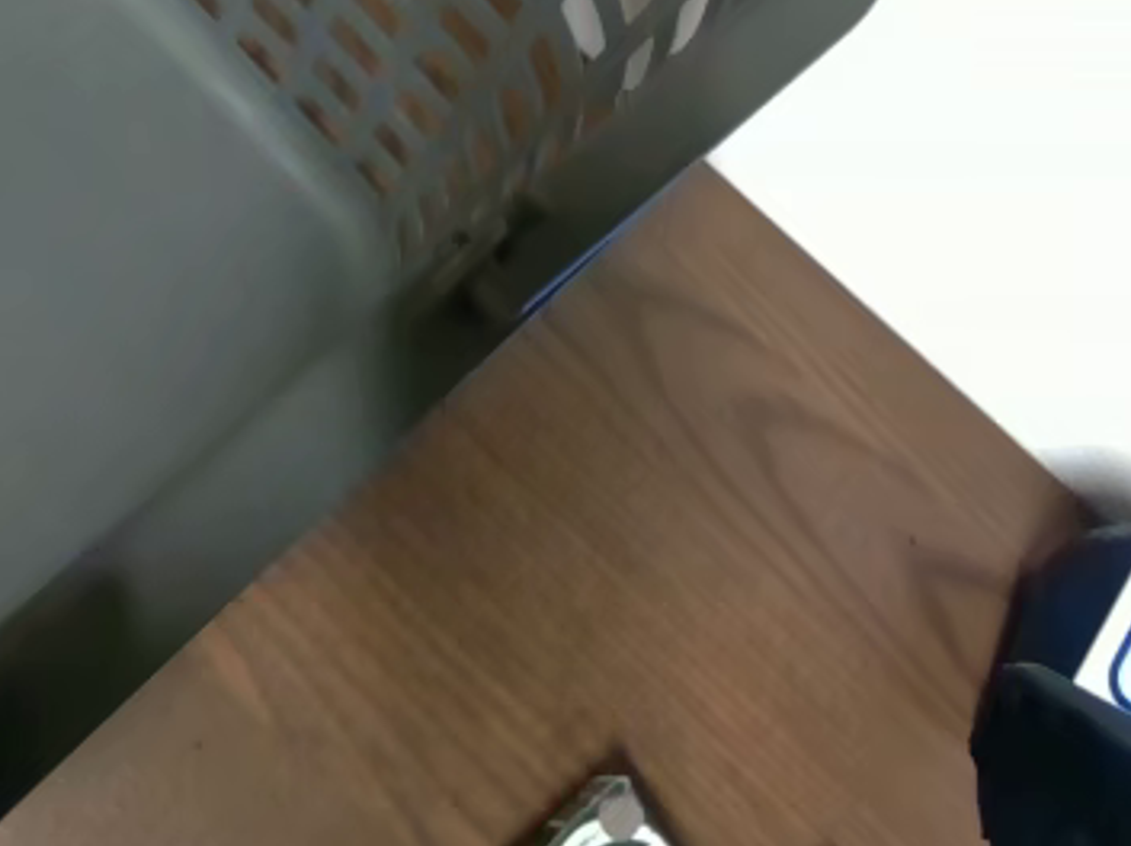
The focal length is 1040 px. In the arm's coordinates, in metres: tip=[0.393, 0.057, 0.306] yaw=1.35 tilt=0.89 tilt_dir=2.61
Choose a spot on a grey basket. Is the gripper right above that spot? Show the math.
Grey basket: pixel (14, 107)
Spot straight below the gripper: (146, 761)
Offset right in the picture ≈ -0.079 m
Offset up in the picture ≈ 0.227 m
Picture right, in the arm's axes = (cos(yaw), sin(yaw)) = (cos(1.35), sin(1.35)) = (0.219, 0.976)
Picture up, in the arm's axes = (-sin(yaw), cos(yaw)) = (-0.976, 0.219)
Move = offset right × picture right + offset up × picture up = -0.079 × (0.219, 0.976) + 0.227 × (-0.976, 0.219) = (-0.239, -0.027) m
New position = tip + move = (0.393, 0.057) + (-0.239, -0.027) = (0.154, 0.030) m
Length of the move = √((-0.239)² + (-0.027)²) = 0.241 m
Lined up (within 0.02 m)? 0.241 ≥ 0.02, so no
